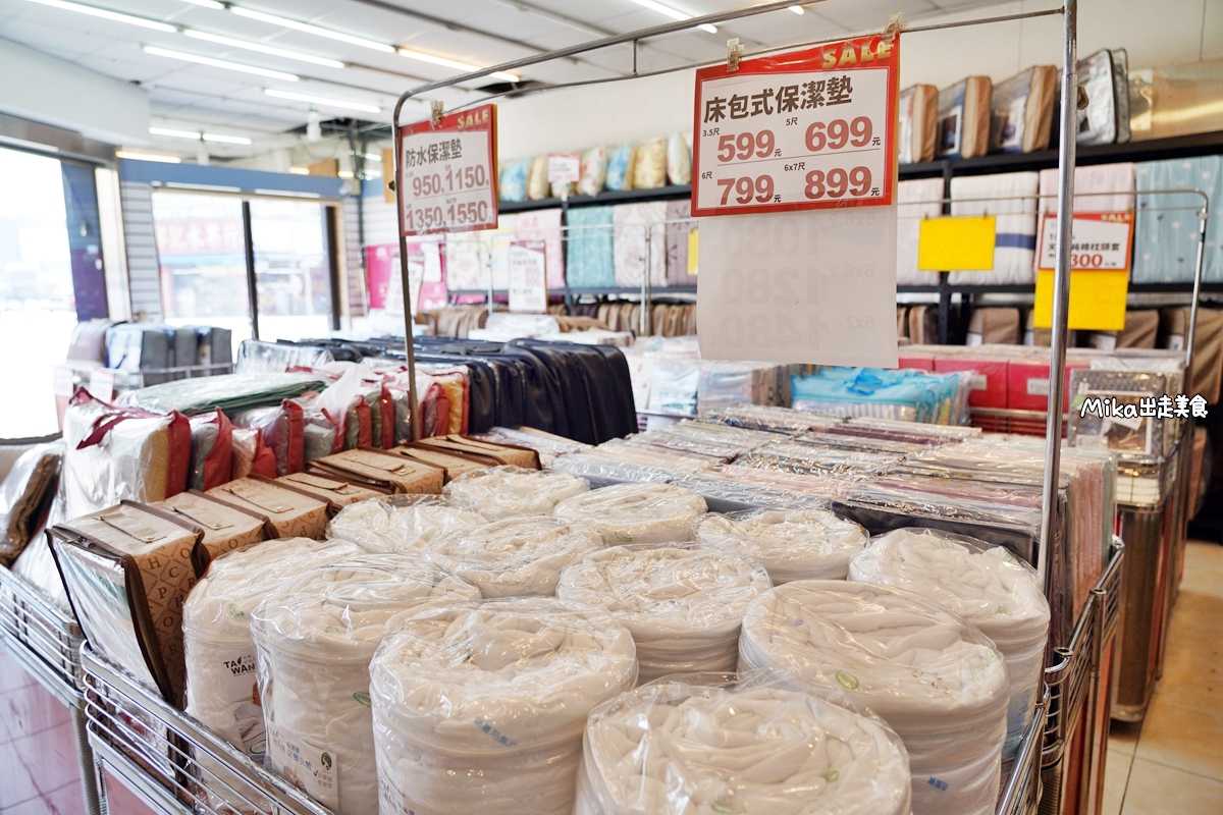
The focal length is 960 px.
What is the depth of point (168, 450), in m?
2.26
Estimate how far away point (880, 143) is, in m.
1.81
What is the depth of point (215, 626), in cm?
159.7
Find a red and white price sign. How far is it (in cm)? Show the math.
Position in the image: (797, 129)
Opposite edges: (692, 171), (895, 93)
Apparent span = √((895 - 692)² + (171 - 93)²) = 217 px
Actual span ≈ 43.0 cm
Depth = focal length · actual span / apparent span = 960 · 43.0 / 217 = 190.2 cm
